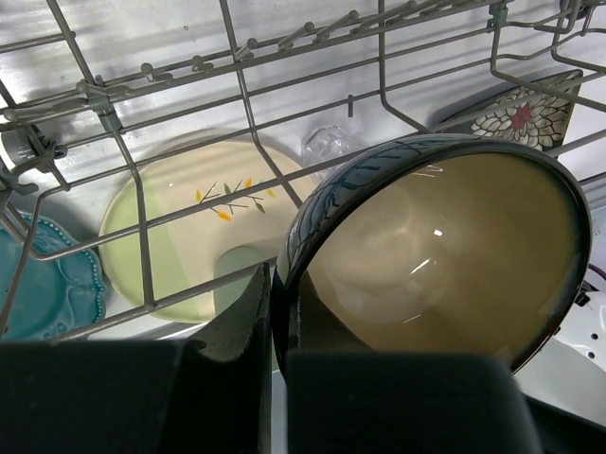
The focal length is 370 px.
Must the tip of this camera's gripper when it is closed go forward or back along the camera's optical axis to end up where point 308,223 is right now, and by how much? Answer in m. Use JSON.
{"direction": "back", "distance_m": 0.036}

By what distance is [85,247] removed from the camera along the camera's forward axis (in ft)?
0.900

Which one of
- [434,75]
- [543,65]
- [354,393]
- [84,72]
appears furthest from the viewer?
[543,65]

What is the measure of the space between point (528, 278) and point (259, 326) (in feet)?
0.430

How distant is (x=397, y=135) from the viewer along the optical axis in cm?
37.7

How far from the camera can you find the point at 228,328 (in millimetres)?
84

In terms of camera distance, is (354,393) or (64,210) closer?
(354,393)

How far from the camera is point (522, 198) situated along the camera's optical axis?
144mm

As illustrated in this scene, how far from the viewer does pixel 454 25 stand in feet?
1.077

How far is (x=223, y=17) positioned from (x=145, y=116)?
0.299ft

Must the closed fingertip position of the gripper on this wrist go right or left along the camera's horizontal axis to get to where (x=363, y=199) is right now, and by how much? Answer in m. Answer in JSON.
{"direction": "right", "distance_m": 0.023}

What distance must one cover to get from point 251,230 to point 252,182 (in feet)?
0.176

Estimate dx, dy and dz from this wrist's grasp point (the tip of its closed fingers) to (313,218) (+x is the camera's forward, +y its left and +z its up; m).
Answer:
(-0.037, -0.010, 0.021)

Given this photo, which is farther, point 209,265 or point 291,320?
point 209,265

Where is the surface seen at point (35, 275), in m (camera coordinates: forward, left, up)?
(0.307, 0.223, -0.039)

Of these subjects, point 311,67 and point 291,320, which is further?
point 311,67

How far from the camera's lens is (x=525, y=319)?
0.162 m

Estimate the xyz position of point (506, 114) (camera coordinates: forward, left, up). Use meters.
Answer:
(0.408, -0.227, 0.127)

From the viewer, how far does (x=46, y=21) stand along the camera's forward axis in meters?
0.222

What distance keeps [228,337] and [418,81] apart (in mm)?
330

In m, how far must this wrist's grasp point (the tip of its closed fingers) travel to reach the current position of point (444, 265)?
0.084

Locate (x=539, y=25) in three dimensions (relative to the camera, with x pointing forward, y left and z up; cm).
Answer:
(34.1, -22.1, 19.1)

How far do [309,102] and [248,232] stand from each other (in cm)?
13.5

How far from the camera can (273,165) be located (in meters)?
0.315

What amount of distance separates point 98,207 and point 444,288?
26.9 centimetres

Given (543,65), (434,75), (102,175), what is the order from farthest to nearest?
(543,65) > (434,75) > (102,175)

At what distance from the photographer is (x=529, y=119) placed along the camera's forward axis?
16.74 inches
